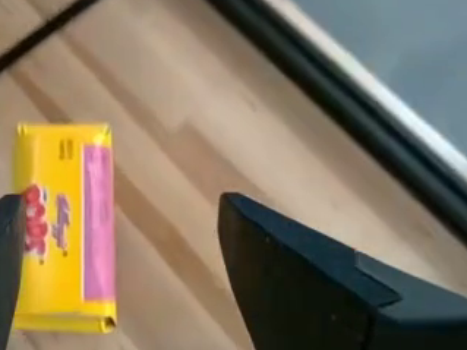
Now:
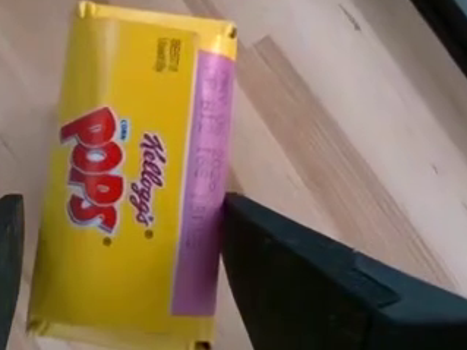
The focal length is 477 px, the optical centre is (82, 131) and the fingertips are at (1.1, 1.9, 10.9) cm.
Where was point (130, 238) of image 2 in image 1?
[54, 258]
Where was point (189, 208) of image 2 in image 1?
[88, 235]
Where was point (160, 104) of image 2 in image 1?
[64, 177]
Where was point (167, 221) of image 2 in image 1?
[75, 245]
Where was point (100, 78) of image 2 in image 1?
[30, 167]
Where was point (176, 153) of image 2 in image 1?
[76, 204]
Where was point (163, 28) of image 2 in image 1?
[63, 134]
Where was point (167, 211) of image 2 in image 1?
[74, 238]
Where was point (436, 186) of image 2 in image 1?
[338, 214]
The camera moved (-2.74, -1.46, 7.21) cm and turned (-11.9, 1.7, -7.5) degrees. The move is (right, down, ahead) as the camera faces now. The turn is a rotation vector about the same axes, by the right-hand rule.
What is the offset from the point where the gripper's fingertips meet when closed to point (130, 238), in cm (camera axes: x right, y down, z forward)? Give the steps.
Match in image 1: (54, 258)
Lens distortion: small
With the camera's turn undone = (54, 258) rotated by (11.9, -1.7, 7.5) degrees = (31, 151)
Parallax in x = 31 - 130 = -99 px
Pixels from centre = 31 - 82 = -51 px
Depth = (focal length × move right - pixels from centre × move ahead) / parallax = (477 × (-2.74) - (-51) × 7.21) / (-99) = (-1306.98 - (-367.71)) / (-99) = -939.27 / (-99) = 9.5 cm
Right of the camera = (x - centre x) × depth / focal length = (130 - 82) × 9.5 / 477 = 1.0 cm
Down from the camera = (y - centre y) × depth / focal length = (238 - 131) × 9.5 / 477 = 2.1 cm
Offset = (right, down, depth) - fingertips = (1.0, 2.1, 9.5) - (1.1, 1.9, 10.9) = (-0.1, 0.2, -1.4) cm
Would closing now pinch that exact spot? yes
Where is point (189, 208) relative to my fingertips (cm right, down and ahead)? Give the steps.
Match in image 1: (88, 235)
Lens distortion: small
With the camera's turn undone = (88, 235) rotated by (11.9, -1.7, 7.5) degrees = (67, 134)
Parallax in x = 67 - 189 = -122 px
Pixels from centre = 67 - 82 = -15 px
Depth = (focal length × move right - pixels from centre × move ahead) / parallax = (477 × (-2.74) - (-15) × 7.21) / (-122) = (-1306.98 - (-108.15)) / (-122) = -1198.83 / (-122) = 9.8 cm
Right of the camera = (x - centre x) × depth / focal length = (189 - 82) × 9.8 / 477 = 2.2 cm
Down from the camera = (y - centre y) × depth / focal length = (208 - 131) × 9.8 / 477 = 1.6 cm
Offset = (right, down, depth) - fingertips = (2.2, 1.6, 9.8) - (1.1, 1.9, 10.9) = (1.1, -0.3, -1.1) cm
Would closing now pinch that exact spot? yes
